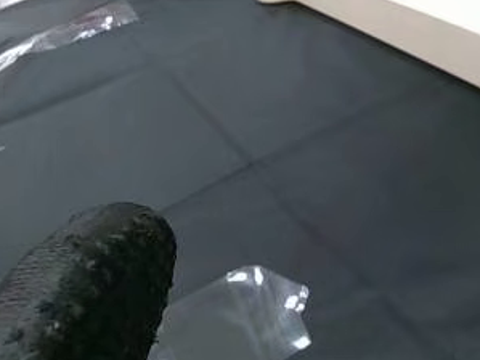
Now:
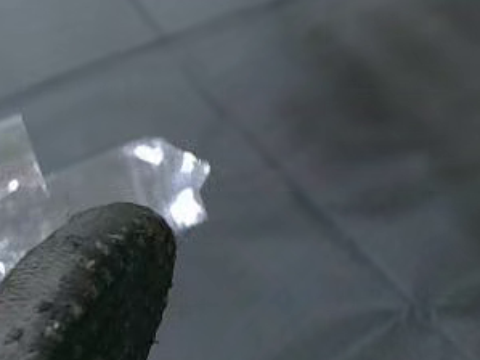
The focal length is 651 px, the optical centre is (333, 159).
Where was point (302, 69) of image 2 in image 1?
[386, 184]
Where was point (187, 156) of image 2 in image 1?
[285, 281]
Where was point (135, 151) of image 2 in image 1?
[238, 280]
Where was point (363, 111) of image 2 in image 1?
[450, 222]
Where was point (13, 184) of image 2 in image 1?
hidden
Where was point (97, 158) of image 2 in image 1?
[203, 289]
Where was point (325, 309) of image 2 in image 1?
out of view
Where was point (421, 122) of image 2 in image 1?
out of view
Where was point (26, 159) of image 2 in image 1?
hidden
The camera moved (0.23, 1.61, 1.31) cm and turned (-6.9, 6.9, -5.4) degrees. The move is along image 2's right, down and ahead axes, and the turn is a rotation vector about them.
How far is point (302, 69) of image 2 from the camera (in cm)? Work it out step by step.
Same point in image 1: (386, 184)
Lens distortion: small
Corrected for the turn = (386, 184) rotated by (6.9, -6.9, 5.4) degrees = (309, 107)
Parallax in y = 107 - 69 = 38 px
Pixels from centre = 107 - 159 = -52 px
Depth = (focal length × move down - pixels from centre × move ahead) / parallax = (651 × 1.61 - (-52) × 1.31) / 38 = (1048.11 - (-68.12)) / 38 = 1116.23 / 38 = 29.4 cm
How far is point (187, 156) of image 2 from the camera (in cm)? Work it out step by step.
Same point in image 1: (285, 281)
Lens distortion: small
Corrected for the turn = (285, 281) rotated by (6.9, -6.9, 5.4) degrees = (199, 194)
Parallax in y = 194 - 156 = 38 px
Pixels from centre = 194 - 159 = 35 px
Depth = (focal length × move down - pixels from centre × move ahead) / parallax = (651 × 1.61 - 35 × 1.31) / 38 = (1048.11 - 45.85) / 38 = 1002.26 / 38 = 26.4 cm
